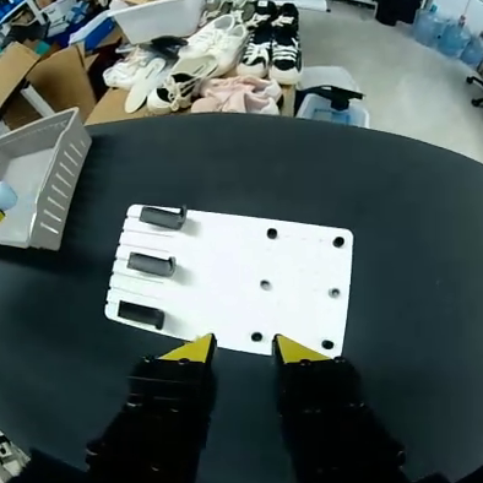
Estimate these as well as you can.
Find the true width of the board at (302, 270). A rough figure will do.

About 160 mm, judging by the image.

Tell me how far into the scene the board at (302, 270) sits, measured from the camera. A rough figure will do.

292 mm.

